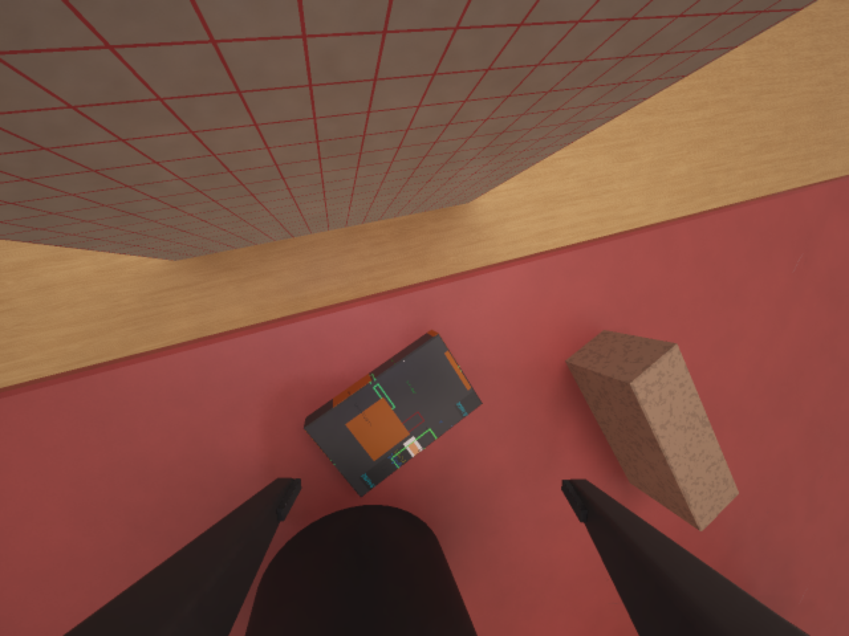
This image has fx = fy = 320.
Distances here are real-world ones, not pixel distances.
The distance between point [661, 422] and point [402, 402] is 0.122m.
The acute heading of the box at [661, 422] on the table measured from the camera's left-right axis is 57°.
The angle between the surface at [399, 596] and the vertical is 0°.
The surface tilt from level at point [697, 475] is 0°.
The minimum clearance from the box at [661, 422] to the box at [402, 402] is 0.059m.
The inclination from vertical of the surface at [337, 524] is 1°.
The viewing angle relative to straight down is 17°.
